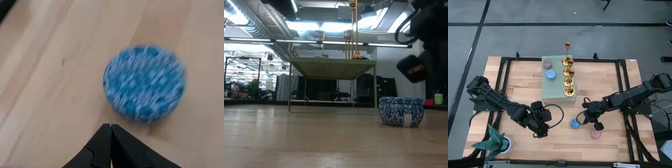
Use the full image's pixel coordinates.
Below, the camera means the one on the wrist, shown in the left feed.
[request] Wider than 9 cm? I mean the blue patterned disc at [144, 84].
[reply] No
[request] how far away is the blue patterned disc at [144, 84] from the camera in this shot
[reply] 13.7 cm
